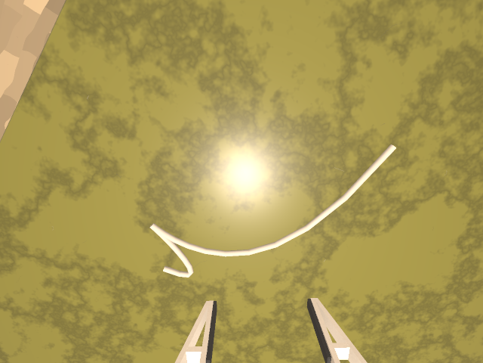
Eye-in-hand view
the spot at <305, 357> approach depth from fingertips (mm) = 118
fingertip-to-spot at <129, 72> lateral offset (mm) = 108 to the left
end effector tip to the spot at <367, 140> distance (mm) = 181
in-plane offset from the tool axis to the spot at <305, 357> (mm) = 73 to the right and 210 down
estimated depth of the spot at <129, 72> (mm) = 210
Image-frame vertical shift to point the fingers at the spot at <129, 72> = up
